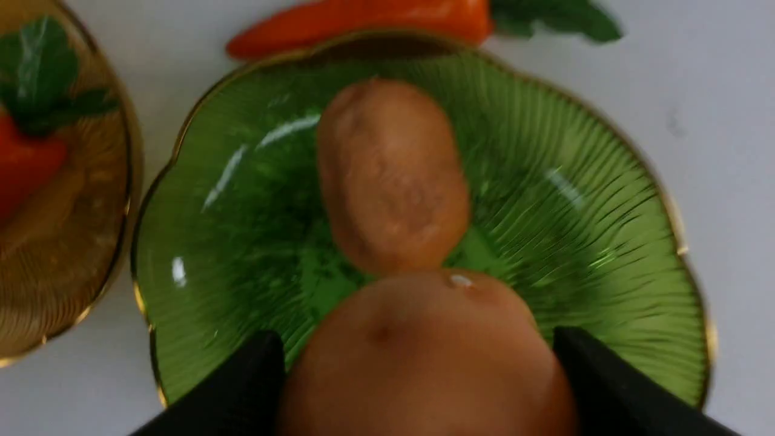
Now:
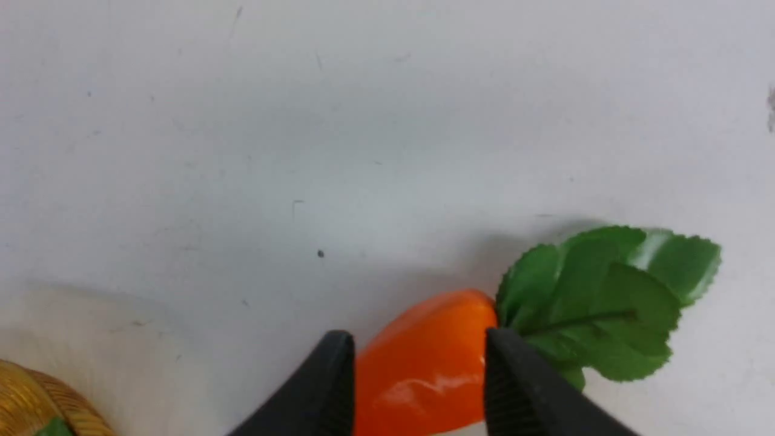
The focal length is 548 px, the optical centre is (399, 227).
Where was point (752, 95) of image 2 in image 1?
out of view
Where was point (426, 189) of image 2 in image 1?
out of view
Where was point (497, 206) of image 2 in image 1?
out of view
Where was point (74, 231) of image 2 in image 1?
out of view
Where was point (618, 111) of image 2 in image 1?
out of view
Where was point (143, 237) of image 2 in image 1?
out of view
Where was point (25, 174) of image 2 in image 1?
out of view
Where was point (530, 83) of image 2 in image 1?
out of view
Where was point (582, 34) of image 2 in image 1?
out of view
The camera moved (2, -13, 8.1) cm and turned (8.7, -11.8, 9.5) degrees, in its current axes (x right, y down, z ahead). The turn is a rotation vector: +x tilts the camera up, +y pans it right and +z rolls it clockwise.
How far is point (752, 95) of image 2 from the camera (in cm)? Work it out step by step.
In image 1: out of view, so can't triangulate
Depth by eye ≈ 15.2 cm
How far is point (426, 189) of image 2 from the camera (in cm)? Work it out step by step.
In image 1: out of view, so can't triangulate
Depth by eye ≈ 19.9 cm
